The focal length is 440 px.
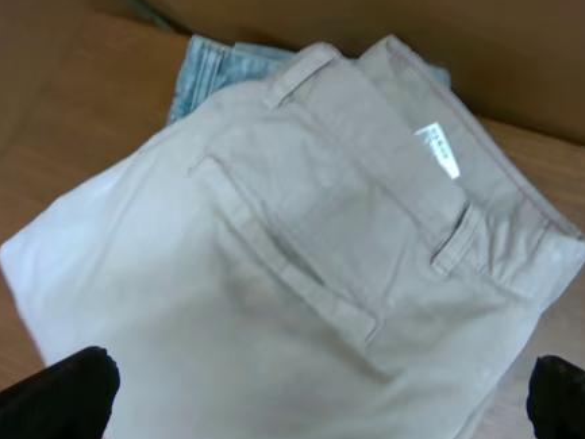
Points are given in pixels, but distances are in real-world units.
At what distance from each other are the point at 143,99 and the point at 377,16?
0.232 meters

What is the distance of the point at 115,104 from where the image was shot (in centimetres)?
42.0

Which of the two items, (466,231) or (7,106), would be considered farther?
(7,106)

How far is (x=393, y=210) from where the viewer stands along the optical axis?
26.9 cm

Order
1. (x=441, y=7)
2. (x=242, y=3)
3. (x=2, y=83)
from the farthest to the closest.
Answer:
(x=2, y=83), (x=242, y=3), (x=441, y=7)

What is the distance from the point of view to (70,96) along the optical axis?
434 mm

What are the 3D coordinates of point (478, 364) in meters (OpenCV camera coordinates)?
(0.109, 0.084, 0.249)

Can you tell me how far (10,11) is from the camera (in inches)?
15.35

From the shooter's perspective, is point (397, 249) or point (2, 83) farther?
point (2, 83)

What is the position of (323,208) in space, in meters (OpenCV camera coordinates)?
(0.020, -0.007, 0.277)

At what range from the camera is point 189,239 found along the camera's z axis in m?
0.280

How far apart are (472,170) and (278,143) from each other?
4.89 inches

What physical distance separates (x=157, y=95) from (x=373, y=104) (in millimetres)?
227

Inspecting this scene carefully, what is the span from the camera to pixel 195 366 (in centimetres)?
26.8

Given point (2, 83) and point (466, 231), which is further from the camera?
point (2, 83)

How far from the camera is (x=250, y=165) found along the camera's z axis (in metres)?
0.284

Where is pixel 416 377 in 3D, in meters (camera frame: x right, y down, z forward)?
(0.073, 0.092, 0.252)

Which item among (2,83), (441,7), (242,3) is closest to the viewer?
(441,7)

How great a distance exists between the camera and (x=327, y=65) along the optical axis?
283 mm

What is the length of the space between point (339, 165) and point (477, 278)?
0.109 m

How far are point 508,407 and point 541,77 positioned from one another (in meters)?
0.217

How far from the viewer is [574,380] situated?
0.077 metres

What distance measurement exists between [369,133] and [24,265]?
0.775 ft
